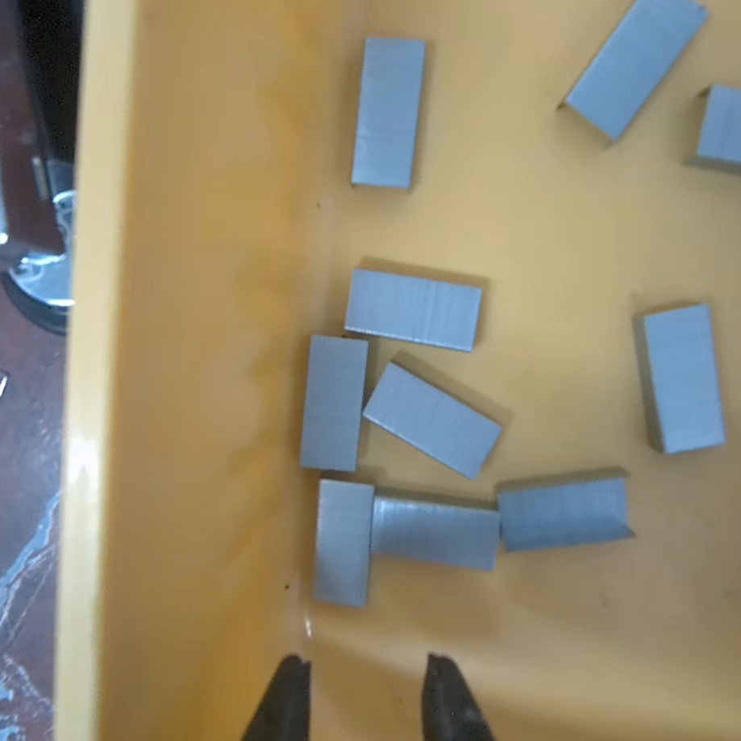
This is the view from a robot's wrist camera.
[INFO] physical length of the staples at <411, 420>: 28 mm
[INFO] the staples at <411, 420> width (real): 13 mm
